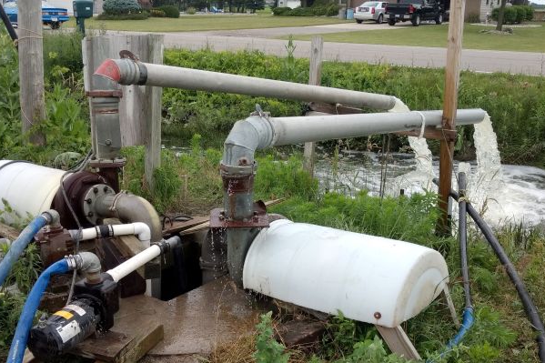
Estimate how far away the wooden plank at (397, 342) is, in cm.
318.8
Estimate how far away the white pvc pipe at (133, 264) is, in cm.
345.9
